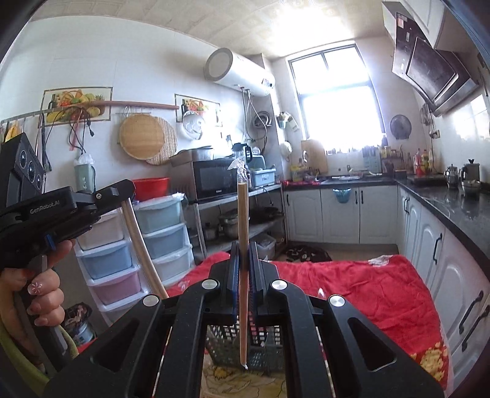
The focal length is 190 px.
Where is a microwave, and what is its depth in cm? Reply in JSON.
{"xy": [203, 180], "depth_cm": 122.1}
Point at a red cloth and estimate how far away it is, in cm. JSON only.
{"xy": [390, 293], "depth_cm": 33.0}
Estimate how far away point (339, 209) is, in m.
1.711
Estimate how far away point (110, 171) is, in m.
1.025
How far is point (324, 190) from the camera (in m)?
1.772
